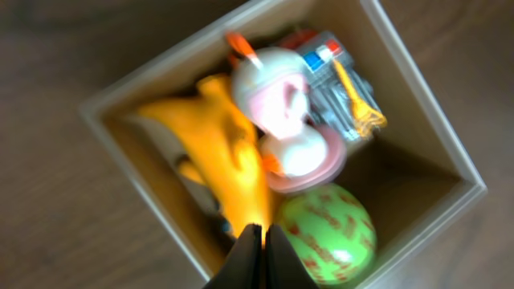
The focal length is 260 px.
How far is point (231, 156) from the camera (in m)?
0.187
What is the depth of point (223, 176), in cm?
19.0
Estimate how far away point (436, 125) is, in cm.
18.3
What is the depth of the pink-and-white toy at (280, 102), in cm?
18.2
